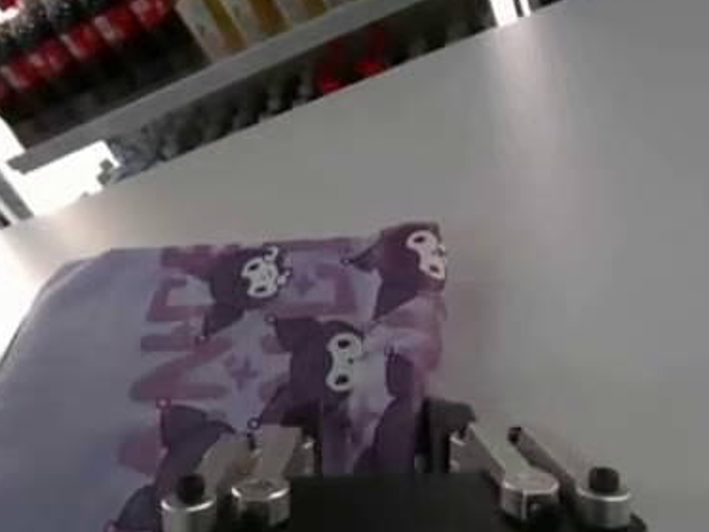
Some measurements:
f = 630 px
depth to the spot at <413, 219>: 33.4 centimeters.
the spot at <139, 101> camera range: 108.1 centimeters.
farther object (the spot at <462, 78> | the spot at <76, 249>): The spot at <76, 249>.
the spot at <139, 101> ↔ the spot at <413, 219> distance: 88.4 centimeters.
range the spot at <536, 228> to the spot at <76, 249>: 37.6 centimeters.
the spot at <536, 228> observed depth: 28.6 centimeters.
